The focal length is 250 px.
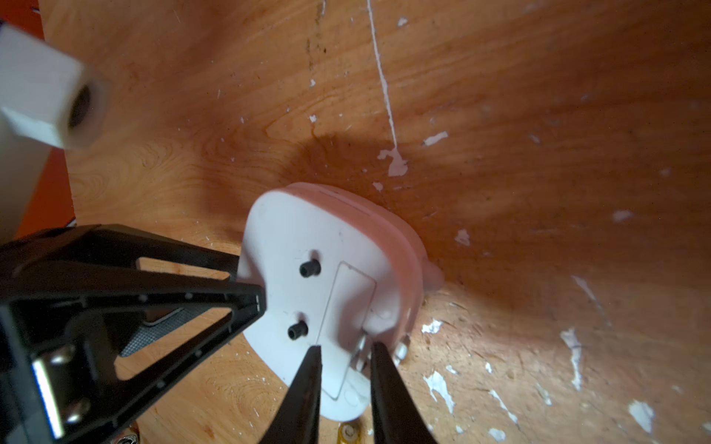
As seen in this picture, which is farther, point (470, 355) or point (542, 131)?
point (470, 355)

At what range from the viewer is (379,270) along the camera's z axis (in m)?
0.10

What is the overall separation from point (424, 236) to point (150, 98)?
0.946 feet

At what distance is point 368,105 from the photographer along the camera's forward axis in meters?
0.13

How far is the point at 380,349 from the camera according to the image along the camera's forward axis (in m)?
0.09

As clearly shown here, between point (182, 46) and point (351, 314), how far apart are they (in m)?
0.24

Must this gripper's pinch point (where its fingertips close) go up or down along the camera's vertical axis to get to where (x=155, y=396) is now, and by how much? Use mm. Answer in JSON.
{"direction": "down", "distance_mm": 20}

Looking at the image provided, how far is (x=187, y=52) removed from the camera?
20.6cm

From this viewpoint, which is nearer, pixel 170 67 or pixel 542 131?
pixel 542 131

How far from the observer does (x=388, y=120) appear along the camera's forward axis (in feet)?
0.41

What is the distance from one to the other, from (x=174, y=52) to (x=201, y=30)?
0.04 meters

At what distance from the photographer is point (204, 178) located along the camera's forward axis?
0.21 m

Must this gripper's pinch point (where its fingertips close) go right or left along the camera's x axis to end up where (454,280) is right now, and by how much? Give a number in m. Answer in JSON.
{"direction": "right", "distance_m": 0.049}

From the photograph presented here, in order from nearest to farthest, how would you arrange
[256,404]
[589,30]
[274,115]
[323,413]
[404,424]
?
[404,424] < [589,30] < [323,413] < [274,115] < [256,404]

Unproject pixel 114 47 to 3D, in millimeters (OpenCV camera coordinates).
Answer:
(-259, -175, 275)

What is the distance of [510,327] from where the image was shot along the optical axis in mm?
107

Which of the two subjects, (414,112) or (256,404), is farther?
(256,404)

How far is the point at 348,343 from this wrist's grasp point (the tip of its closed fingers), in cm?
0.8

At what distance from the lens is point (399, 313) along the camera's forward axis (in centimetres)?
9.4

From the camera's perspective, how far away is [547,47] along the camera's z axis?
92 mm

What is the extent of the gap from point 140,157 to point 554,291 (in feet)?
1.19

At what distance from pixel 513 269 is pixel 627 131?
0.06 meters

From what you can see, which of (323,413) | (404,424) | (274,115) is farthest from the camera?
(274,115)

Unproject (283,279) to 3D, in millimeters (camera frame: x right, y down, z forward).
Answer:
(-32, 28, 122)

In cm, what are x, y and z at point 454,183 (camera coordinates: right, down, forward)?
(4.8, -1.4, 11.3)

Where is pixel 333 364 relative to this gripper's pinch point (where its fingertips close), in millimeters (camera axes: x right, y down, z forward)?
(-7, 9, 13)

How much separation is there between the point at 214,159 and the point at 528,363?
23.2cm
